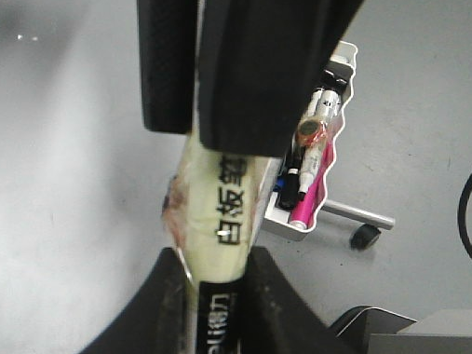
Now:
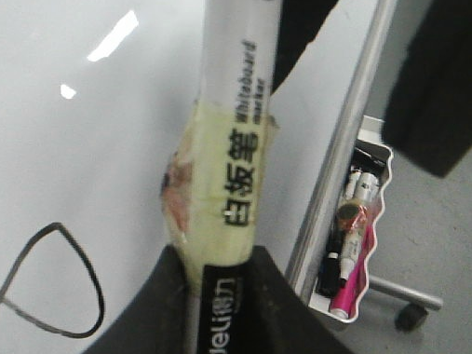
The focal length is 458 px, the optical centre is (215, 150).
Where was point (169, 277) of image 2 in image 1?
on the gripper
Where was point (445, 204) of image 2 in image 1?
[401, 132]
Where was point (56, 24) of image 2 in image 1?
out of view
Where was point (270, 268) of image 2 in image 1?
on the gripper
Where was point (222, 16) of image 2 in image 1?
moved
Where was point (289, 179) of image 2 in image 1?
hidden
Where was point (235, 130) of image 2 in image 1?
moved
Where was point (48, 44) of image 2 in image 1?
out of view
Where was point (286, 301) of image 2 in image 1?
on the gripper
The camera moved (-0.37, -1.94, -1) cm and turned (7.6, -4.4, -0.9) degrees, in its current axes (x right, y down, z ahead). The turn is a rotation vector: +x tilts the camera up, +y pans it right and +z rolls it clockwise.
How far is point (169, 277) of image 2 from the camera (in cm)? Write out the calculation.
Same point in image 1: it moves with the camera, so can't triangulate
Estimated depth ≈ 9.5 cm
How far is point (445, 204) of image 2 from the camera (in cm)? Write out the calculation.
Same point in image 1: (401, 132)
Lens distortion: small
Without the rotation = (401, 132) rotated by (-7.6, 4.4, 0.9) degrees = (444, 197)
Shift in y = 197 - 204 = -7 px, too small to triangulate
Estimated depth ≈ 120.9 cm
